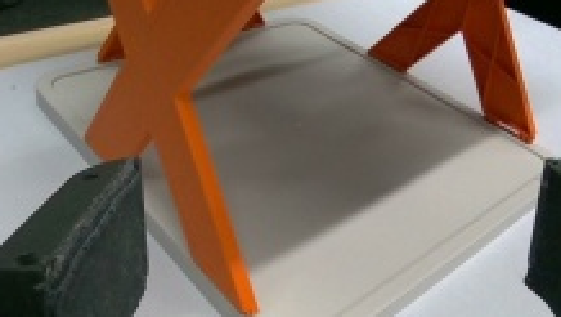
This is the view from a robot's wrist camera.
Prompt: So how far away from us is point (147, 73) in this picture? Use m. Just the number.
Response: 0.221

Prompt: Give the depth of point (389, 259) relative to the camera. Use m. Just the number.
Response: 0.268

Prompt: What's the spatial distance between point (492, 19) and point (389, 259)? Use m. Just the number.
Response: 0.181

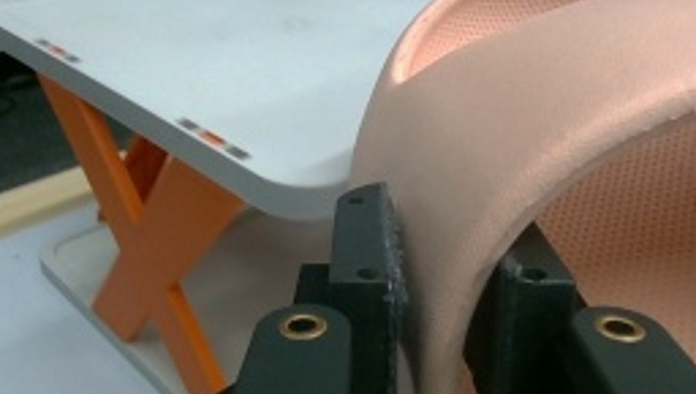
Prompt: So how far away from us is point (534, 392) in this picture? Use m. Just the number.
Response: 0.076

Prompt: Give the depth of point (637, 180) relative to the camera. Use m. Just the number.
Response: 0.167

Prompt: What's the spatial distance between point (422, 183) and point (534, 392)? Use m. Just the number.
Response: 0.036

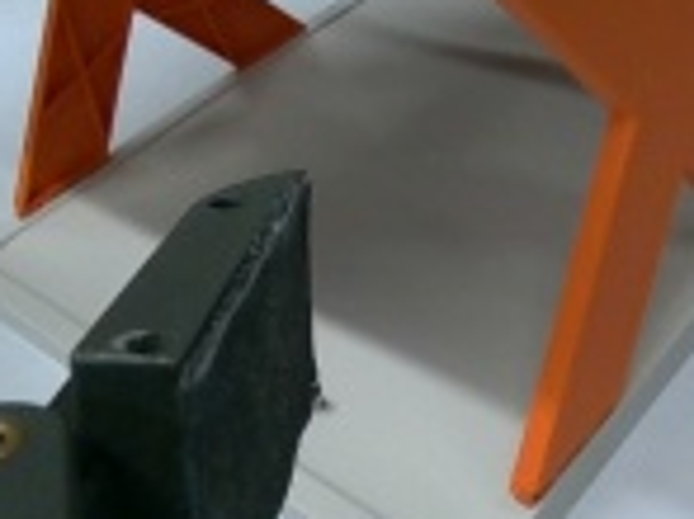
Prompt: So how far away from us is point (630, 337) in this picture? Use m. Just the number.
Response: 0.248

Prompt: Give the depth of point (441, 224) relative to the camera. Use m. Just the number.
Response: 0.333

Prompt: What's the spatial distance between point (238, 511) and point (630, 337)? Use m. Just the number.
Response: 0.182

